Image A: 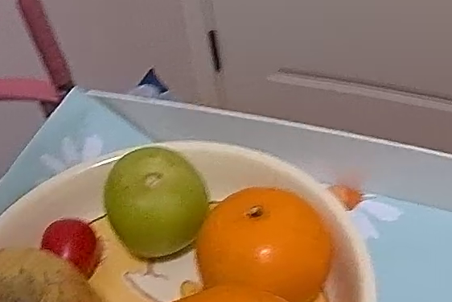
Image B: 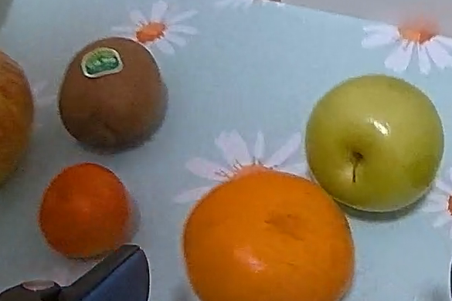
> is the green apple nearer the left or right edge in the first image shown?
left
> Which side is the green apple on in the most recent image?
right
